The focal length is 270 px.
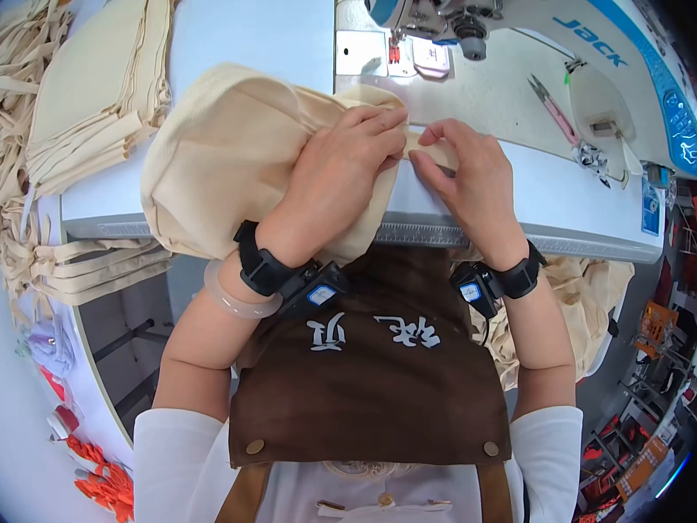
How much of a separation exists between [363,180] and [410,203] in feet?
0.286

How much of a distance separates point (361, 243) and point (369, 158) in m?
0.104

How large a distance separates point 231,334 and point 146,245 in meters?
0.437

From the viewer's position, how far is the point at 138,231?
284 mm

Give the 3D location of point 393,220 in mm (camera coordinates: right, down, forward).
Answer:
(46, -42, 271)

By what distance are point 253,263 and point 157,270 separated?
534 mm

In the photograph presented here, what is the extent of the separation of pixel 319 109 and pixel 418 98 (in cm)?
11.1

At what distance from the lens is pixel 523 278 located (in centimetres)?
21.7

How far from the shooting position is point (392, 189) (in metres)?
0.259

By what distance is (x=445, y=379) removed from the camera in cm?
20.2

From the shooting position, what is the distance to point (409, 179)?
25.8 cm

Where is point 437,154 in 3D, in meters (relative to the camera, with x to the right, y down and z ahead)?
(0.090, -0.104, 0.240)

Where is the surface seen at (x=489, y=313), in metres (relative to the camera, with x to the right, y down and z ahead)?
(0.158, 0.058, 0.266)

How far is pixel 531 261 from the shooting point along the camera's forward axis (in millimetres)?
215

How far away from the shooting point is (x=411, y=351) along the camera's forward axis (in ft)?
0.775

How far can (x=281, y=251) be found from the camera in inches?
7.78

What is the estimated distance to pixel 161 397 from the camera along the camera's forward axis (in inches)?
7.69

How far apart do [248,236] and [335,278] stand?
0.267 feet
